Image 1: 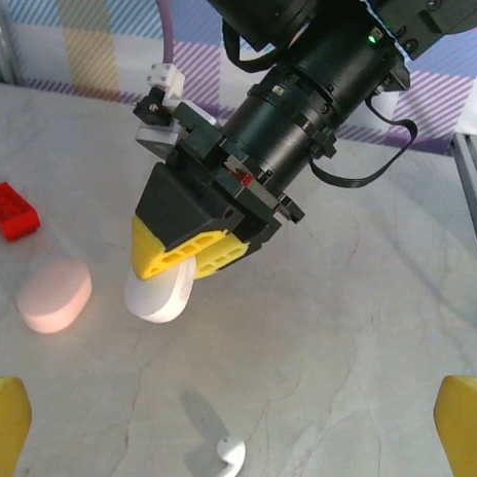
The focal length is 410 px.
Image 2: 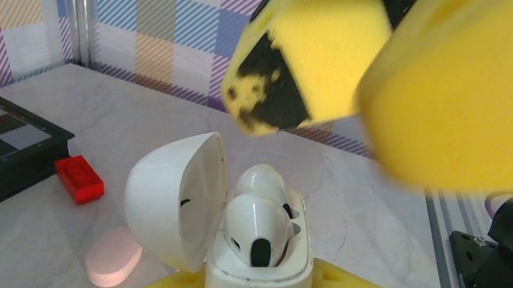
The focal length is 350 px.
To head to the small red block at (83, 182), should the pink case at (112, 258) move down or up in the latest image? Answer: up
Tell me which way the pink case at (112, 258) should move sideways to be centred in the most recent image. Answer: right
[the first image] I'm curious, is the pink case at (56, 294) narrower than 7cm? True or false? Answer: true
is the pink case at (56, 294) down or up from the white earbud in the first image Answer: up
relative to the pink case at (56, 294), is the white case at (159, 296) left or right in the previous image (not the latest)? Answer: right
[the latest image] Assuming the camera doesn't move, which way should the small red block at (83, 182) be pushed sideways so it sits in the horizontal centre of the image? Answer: right
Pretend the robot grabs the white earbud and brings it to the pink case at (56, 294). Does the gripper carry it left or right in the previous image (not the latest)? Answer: left
